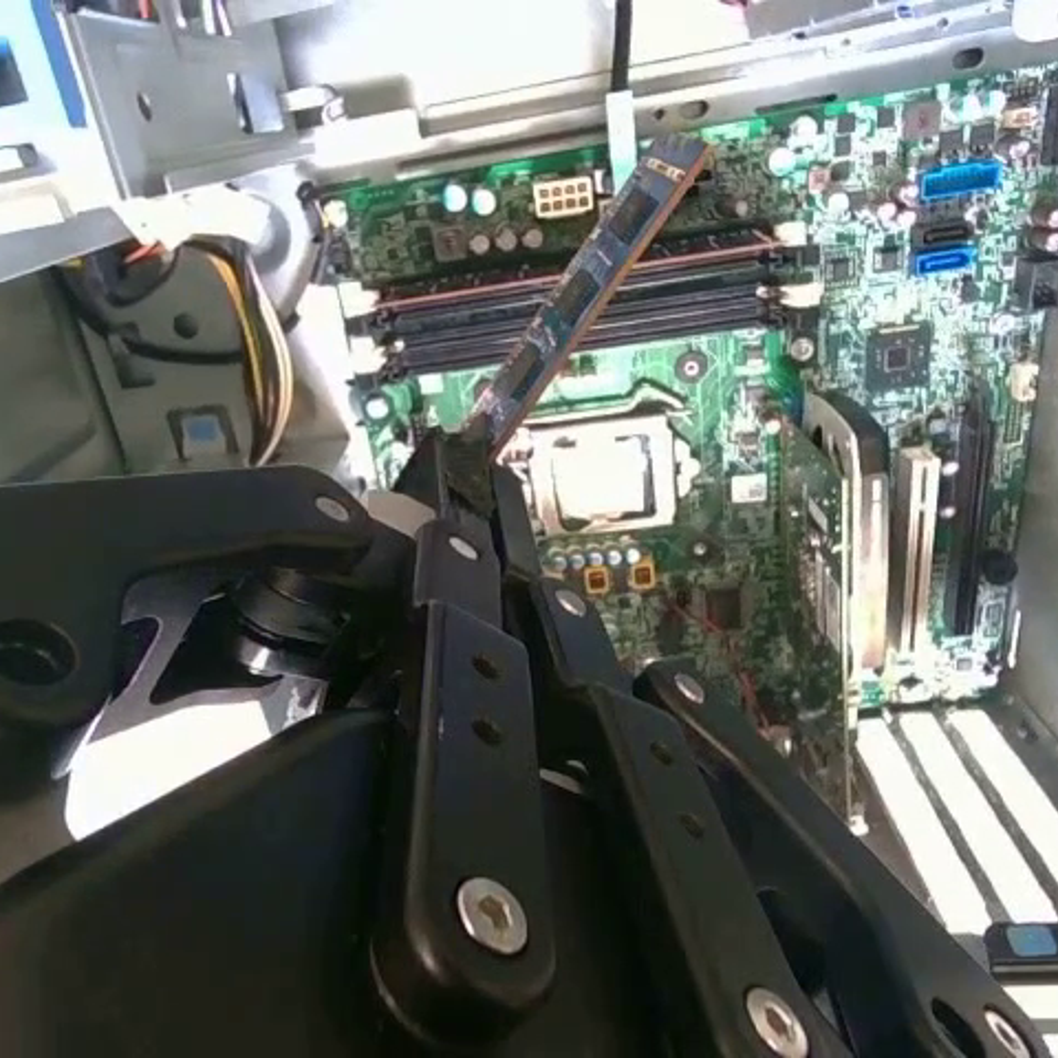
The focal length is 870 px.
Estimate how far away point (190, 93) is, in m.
0.21
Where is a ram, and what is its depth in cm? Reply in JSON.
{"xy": [596, 263], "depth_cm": 15.6}
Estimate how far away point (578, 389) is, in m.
0.33
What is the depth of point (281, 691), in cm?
10.8
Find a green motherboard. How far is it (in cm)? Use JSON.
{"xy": [880, 351], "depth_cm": 31.0}
